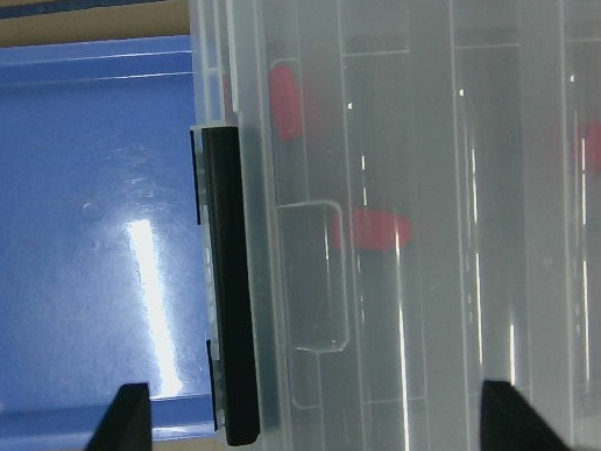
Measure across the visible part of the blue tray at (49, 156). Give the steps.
Physical size ≈ 33.5 cm
Edges: (44, 47), (74, 447)
Size in the image = √((74 − 44)² + (447 − 47)²) = 401 px
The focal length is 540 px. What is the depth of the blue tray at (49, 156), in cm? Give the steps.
Depth = focal length × physical size / size in the image = 540 × 33.5 / 401 = 45.1 cm
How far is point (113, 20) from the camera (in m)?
0.46
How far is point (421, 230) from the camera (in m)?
0.32
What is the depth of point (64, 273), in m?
0.47
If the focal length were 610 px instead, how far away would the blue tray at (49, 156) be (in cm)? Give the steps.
Depth = focal length × physical size / size in the image = 610 × 33.5 / 401 = 51.0 cm
